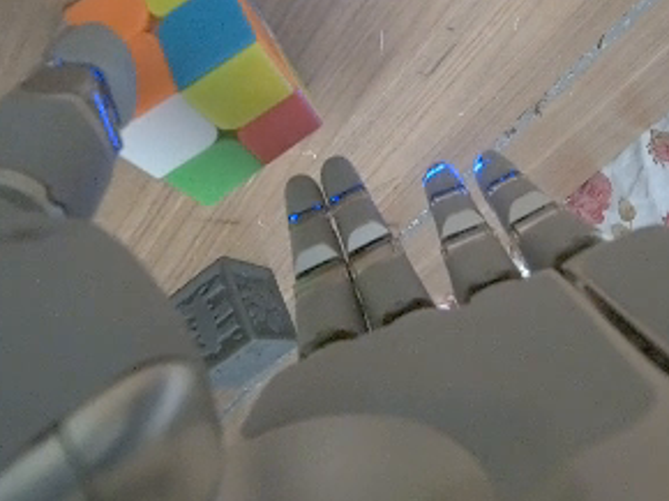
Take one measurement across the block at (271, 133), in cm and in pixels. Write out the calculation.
Real size ≈ 2.3 cm
Edge pixels: (248, 149), (309, 108)
Size in the image = √((309 − 248)² + (149 − 108)²) = 73 px
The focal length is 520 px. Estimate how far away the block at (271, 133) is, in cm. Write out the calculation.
Depth = focal length × real size ÷ size in the image = 520 × 2.3 ÷ 73 = 16.4 cm
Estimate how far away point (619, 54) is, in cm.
37.9
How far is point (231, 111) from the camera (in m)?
0.147
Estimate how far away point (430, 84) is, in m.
0.283
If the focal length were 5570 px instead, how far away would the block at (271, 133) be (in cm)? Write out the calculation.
Depth = focal length × real size ÷ size in the image = 5570 × 2.3 ÷ 73 = 175.5 cm
